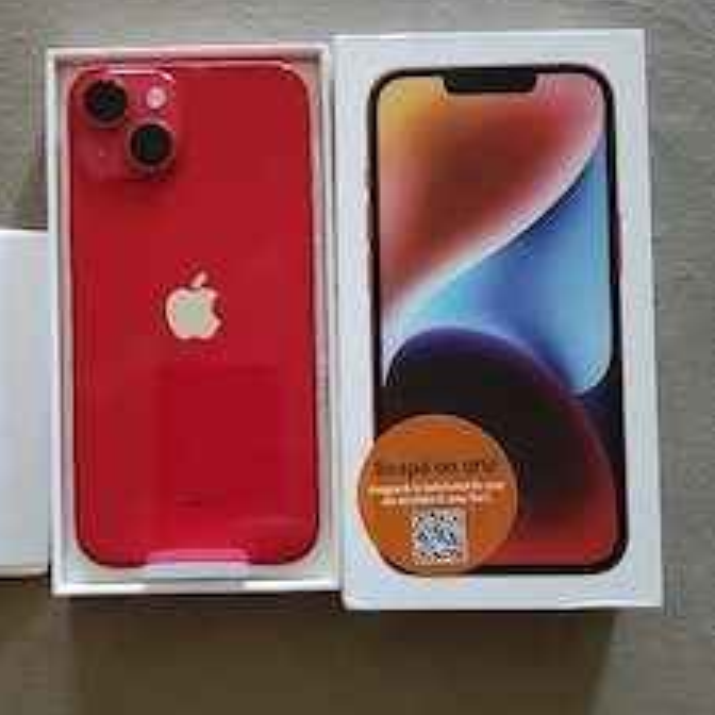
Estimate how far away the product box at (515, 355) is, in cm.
27.3
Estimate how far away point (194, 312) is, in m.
0.269
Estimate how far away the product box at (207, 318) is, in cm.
27.9
